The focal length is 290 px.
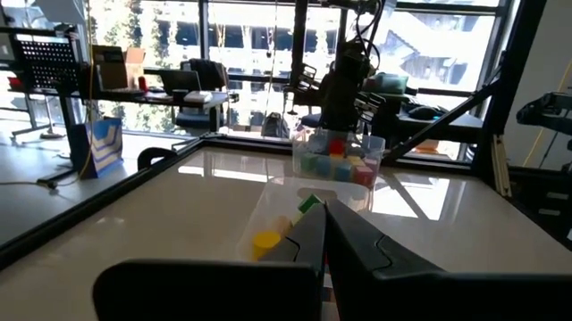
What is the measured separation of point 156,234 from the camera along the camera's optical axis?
39.9 cm

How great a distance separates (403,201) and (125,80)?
234.5 cm

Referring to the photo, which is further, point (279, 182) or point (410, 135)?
point (410, 135)

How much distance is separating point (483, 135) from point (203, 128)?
2.488 metres

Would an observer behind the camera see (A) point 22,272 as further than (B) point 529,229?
No

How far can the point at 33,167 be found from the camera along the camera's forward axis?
268.3 centimetres

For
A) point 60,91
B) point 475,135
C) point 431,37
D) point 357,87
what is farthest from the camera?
point 431,37

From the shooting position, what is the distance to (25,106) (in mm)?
3342

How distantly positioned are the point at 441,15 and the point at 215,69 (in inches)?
91.11

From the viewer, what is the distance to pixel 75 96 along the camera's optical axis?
2117 millimetres

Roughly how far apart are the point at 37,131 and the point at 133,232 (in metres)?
4.100

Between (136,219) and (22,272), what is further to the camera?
(136,219)

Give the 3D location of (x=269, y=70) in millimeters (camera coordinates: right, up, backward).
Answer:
(-205, 990, -3093)

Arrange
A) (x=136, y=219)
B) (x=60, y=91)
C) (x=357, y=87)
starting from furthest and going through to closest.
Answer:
(x=60, y=91), (x=357, y=87), (x=136, y=219)

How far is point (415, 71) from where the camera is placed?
3068 millimetres

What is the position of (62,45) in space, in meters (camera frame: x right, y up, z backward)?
(-1.578, 0.825, -1.994)

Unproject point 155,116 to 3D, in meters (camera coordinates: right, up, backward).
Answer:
(-1.526, 0.537, -3.293)

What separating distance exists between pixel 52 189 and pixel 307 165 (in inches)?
101.93

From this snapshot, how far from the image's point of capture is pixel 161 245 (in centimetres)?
37.8

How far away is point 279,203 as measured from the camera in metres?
0.420

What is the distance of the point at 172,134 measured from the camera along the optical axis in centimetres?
335.1

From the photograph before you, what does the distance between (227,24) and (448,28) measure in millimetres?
2265

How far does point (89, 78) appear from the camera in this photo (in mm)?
2087
